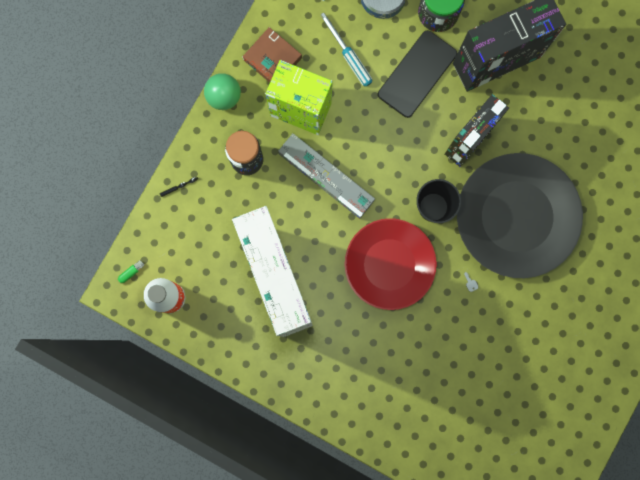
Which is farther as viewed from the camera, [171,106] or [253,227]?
[171,106]

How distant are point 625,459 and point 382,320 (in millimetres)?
1041

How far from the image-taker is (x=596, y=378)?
1.804 meters

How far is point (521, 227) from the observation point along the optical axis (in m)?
1.827

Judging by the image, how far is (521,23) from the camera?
65.64 inches

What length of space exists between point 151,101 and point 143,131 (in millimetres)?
82

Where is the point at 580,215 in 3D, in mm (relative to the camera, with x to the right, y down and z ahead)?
(470, -44, 1811)

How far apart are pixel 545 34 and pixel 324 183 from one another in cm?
45.8

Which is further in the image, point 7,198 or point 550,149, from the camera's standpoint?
point 7,198

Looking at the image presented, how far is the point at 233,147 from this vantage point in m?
1.717

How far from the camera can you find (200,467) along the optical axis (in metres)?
2.515

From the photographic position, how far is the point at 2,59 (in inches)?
103.22

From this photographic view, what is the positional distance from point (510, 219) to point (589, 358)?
28.7cm

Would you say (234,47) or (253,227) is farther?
(234,47)

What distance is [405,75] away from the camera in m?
1.852

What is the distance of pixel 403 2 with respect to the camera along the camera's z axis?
1.841m

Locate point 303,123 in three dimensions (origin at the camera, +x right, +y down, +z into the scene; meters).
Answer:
(-0.030, -0.208, 1.797)
